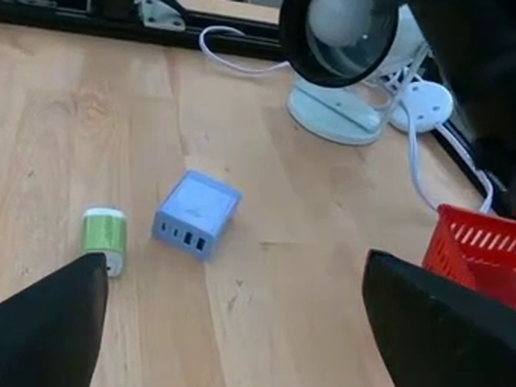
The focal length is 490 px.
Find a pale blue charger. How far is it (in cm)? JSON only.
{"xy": [196, 216], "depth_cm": 33.0}
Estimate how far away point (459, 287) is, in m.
0.084
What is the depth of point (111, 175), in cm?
38.0
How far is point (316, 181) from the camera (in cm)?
43.1
